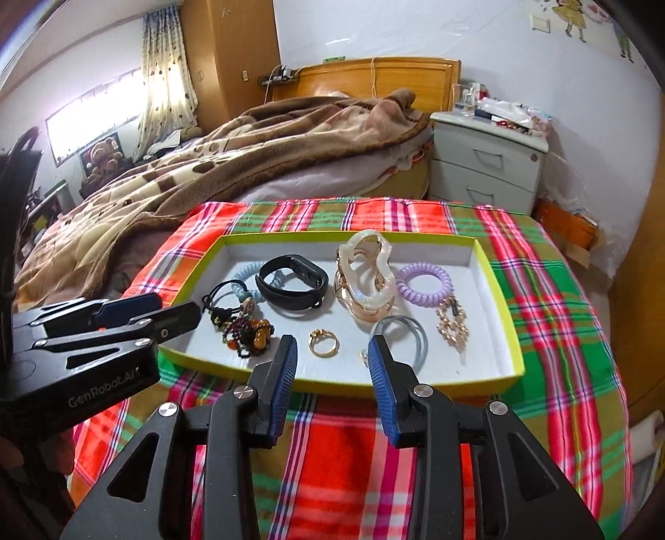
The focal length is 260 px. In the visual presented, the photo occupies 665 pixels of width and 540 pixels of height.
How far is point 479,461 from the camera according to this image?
5.6 centimetres

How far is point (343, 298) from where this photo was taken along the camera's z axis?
0.214 meters

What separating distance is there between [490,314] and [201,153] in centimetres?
114.0

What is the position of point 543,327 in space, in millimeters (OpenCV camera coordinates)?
(198, 45, 173)

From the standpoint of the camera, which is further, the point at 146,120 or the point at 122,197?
the point at 146,120

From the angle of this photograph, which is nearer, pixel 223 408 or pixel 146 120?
pixel 223 408

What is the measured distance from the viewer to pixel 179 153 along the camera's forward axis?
3.134 feet

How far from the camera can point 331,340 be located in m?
0.198

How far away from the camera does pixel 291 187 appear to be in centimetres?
53.7

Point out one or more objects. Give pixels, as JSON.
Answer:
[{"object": "gold ring", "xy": [324, 344]}]

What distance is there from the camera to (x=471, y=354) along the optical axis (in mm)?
172

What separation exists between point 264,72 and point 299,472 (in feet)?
7.455

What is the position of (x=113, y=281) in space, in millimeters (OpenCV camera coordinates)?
(-429, 6, 371)

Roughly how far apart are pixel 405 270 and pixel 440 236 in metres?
0.050

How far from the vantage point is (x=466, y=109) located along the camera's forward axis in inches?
24.31

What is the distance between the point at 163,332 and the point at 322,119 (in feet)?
3.622

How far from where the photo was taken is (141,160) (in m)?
1.598

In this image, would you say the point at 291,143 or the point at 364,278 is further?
the point at 291,143
